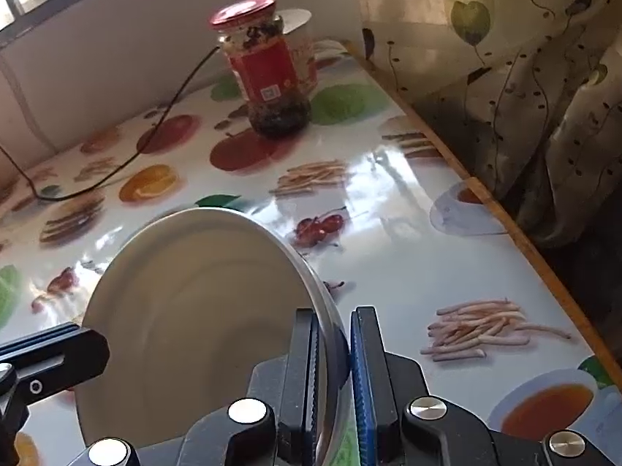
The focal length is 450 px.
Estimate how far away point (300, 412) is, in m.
0.077
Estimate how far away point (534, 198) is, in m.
0.487
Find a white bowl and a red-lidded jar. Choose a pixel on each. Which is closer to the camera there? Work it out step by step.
White bowl: pixel (199, 299), depth ~ 15.8 cm
Red-lidded jar: pixel (248, 25), depth ~ 37.8 cm
Comparison: 15.8 < 37.8
Closer to the camera: white bowl
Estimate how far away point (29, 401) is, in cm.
10.9
